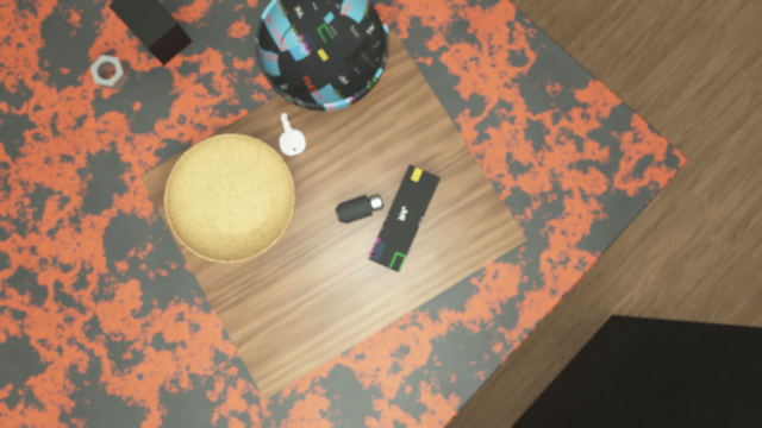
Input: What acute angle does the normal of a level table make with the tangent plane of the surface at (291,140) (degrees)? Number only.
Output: 90
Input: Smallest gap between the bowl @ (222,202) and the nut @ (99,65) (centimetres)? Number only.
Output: 12.2
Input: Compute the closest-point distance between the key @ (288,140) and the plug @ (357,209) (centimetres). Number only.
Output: 7.2
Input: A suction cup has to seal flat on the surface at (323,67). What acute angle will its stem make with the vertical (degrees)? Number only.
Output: 0
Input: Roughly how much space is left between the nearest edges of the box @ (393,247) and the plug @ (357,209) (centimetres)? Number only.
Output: 0.7
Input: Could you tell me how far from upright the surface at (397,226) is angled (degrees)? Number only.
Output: 90
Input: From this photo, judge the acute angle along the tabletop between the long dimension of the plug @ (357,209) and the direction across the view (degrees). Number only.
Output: 18
